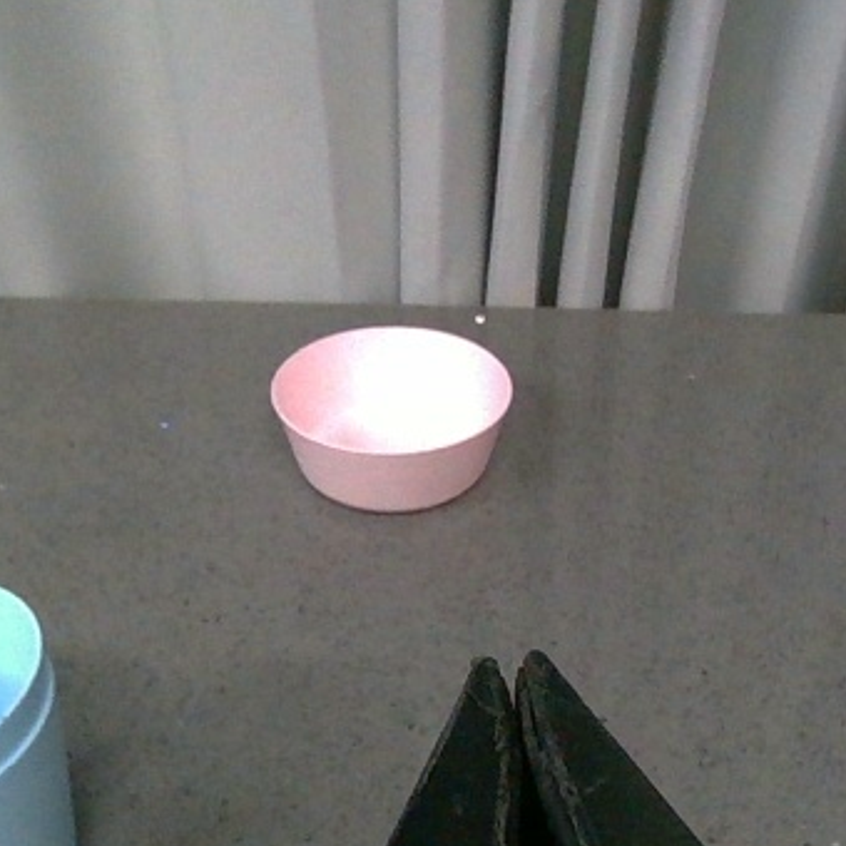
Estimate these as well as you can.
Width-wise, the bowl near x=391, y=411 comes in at 4.4 inches.
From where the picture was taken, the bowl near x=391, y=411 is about 21.7 inches away.
